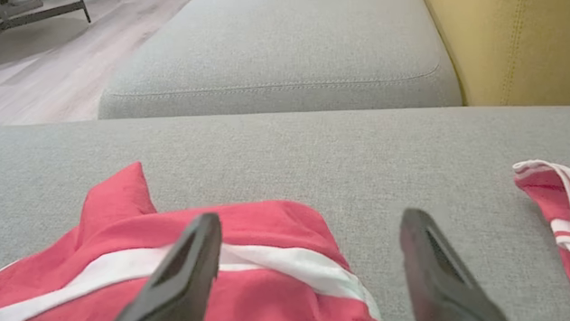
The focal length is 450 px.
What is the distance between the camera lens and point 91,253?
0.747 ft

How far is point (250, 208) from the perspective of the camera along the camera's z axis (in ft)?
0.742

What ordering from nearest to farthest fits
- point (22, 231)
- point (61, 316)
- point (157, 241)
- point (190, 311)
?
point (190, 311), point (61, 316), point (157, 241), point (22, 231)

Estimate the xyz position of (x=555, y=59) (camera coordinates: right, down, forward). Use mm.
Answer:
(321, -120, 519)

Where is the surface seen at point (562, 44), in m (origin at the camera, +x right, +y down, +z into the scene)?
(0.322, -0.135, 0.508)

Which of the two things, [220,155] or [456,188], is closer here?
[456,188]

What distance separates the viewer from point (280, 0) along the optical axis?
0.893 m

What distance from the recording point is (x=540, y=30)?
0.509m

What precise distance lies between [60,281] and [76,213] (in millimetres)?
127

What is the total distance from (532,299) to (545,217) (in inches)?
2.87

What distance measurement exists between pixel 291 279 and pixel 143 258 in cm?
7.2

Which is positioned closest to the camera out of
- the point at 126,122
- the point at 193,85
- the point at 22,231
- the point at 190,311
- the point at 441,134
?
the point at 190,311

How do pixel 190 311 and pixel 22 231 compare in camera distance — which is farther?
pixel 22 231

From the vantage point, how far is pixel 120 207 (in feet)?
0.821

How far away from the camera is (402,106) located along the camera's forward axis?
0.630 meters

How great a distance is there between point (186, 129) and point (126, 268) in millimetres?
283

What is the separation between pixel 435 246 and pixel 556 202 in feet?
0.704

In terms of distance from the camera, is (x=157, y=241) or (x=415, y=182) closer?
(x=157, y=241)

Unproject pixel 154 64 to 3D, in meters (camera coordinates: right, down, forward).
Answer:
(-0.208, -0.153, 0.733)

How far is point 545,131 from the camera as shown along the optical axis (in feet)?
1.258

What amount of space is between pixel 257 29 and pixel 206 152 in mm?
407

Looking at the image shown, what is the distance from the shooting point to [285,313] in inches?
7.60

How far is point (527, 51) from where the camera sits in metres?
0.528
